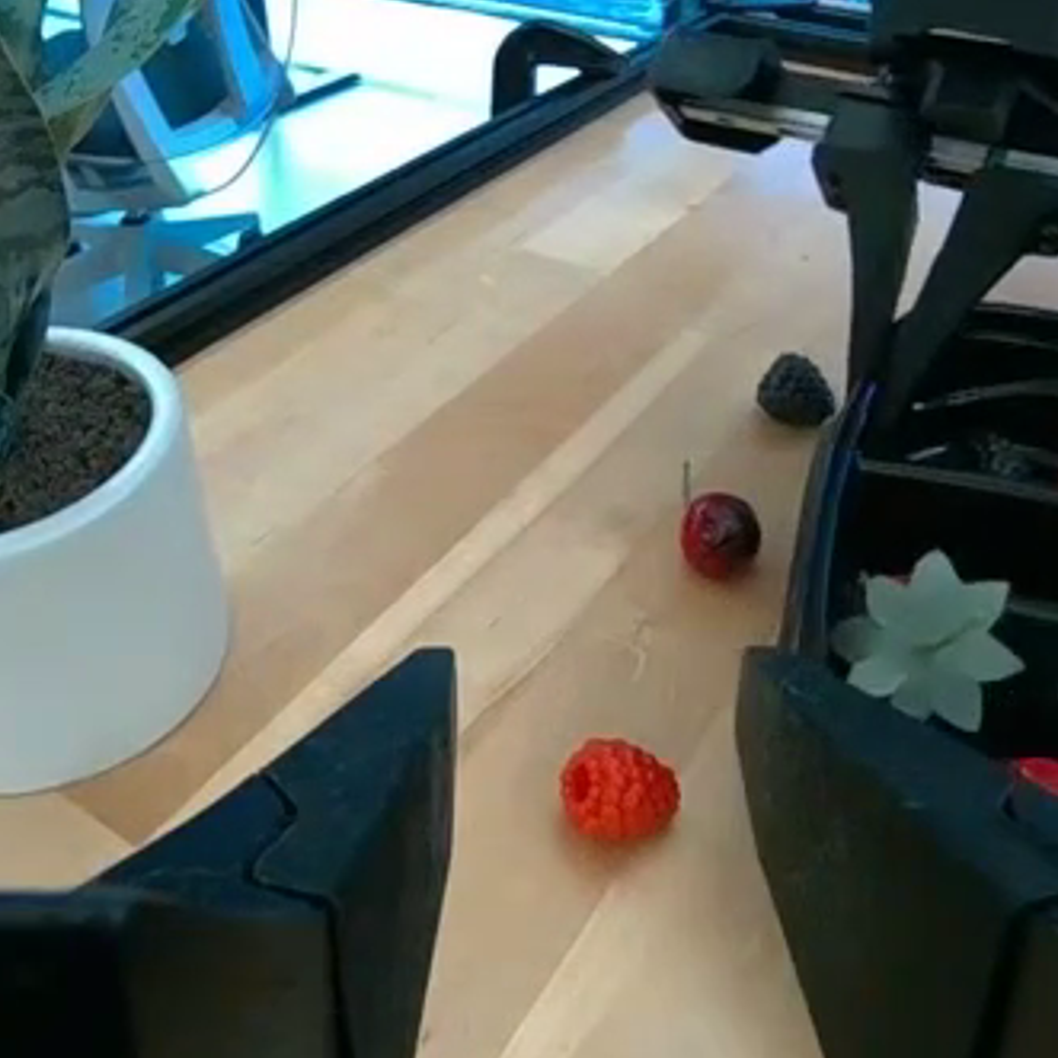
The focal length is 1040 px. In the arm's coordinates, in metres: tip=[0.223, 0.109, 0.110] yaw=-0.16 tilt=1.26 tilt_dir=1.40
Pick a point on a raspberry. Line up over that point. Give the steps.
Raspberry: at (621, 784)
Where the gripper would land: below the picture
Gap right in the picture: about 0.024 m
Gap up in the picture: about 0.072 m
Picture right, in the arm's axes = (cos(yaw), sin(yaw)) = (cos(-0.16), sin(-0.16)) = (0.987, -0.159)
Picture up, in the arm's axes = (-sin(yaw), cos(yaw)) = (0.159, 0.987)
Move = gap right * picture right + gap up * picture up = 0.024 * (0.987, -0.159) + 0.072 * (0.159, 0.987) = (0.035, 0.067) m
New position = tip + move = (0.223, 0.109) + (0.035, 0.067) = (0.258, 0.176) m
Distance to move = sqrt(0.035^2 + 0.067^2) = 0.076 m
Lined up before the move (within 0.02 m)? 0.076 >= 0.02, so no
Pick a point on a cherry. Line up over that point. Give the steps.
Cherry: at (723, 532)
Where the gripper would land: below the picture
Gap right in the picture: about 0.060 m
Gap up in the picture: about 0.159 m
Picture right, in the arm's axes = (cos(yaw), sin(yaw)) = (cos(-0.16), sin(-0.16)) = (0.987, -0.159)
Picture up, in the arm's axes = (-sin(yaw), cos(yaw)) = (0.159, 0.987)
Move = gap right * picture right + gap up * picture up = 0.060 * (0.987, -0.159) + 0.159 * (0.159, 0.987) = (0.085, 0.147) m
New position = tip + move = (0.223, 0.109) + (0.085, 0.147) = (0.308, 0.256) m
Distance to move = sqrt(0.085^2 + 0.147^2) = 0.170 m
Lined up before the move (within 0.02 m)? 0.170 >= 0.02, so no
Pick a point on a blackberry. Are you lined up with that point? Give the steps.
Blackberry: at (797, 391)
Where the gripper would land: below the picture
Gap right in the picture: about 0.099 m
Gap up in the picture: about 0.234 m
Picture right, in the arm's axes = (cos(yaw), sin(yaw)) = (cos(-0.16), sin(-0.16)) = (0.987, -0.159)
Picture up, in the arm's axes = (-sin(yaw), cos(yaw)) = (0.159, 0.987)
Move = gap right * picture right + gap up * picture up = 0.099 * (0.987, -0.159) + 0.234 * (0.159, 0.987) = (0.135, 0.215) m
New position = tip + move = (0.223, 0.109) + (0.135, 0.215) = (0.358, 0.324) m
Distance to move = sqrt(0.135^2 + 0.215^2) = 0.254 m
Lined up (within 0.02 m)? 0.254 >= 0.02, so no
